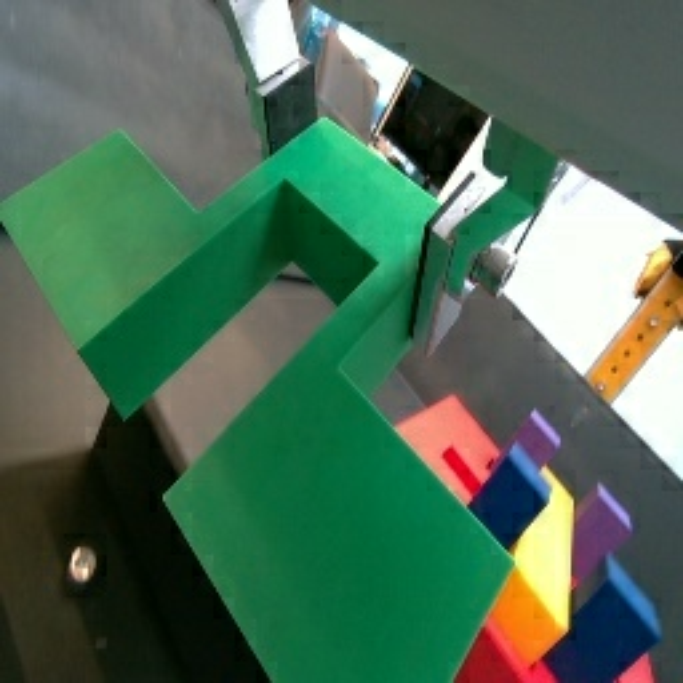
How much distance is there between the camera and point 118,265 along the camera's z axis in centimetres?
12.3

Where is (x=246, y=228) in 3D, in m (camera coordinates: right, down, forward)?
(-0.029, -0.028, 0.137)

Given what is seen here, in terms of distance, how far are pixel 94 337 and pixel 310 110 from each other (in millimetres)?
97

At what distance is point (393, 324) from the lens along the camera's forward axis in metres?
0.124

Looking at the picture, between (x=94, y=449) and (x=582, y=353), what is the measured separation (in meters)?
0.797

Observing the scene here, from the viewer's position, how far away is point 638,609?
22.3 centimetres

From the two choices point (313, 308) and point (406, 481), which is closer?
point (406, 481)

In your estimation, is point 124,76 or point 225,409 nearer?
point 225,409

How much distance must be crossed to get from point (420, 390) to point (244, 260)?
17.60 inches

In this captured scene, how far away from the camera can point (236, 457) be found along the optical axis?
0.097 metres

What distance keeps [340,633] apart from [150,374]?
85 millimetres

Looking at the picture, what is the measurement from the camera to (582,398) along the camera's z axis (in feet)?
1.580

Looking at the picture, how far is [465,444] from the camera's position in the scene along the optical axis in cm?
39.1

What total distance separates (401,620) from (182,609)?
12.1cm

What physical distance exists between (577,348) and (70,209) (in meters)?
0.823

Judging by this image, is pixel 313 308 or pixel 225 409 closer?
pixel 225 409

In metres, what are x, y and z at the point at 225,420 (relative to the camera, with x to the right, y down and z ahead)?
(-0.076, 0.042, 0.291)

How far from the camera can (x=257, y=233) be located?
0.140m

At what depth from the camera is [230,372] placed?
330mm

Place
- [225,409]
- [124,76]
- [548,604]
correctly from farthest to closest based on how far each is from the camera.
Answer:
[124,76]
[225,409]
[548,604]

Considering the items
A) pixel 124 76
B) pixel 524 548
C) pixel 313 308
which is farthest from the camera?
pixel 313 308

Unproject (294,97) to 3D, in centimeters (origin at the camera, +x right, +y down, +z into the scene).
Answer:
(-1.4, -6.5, 14.8)

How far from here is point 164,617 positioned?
0.173 metres
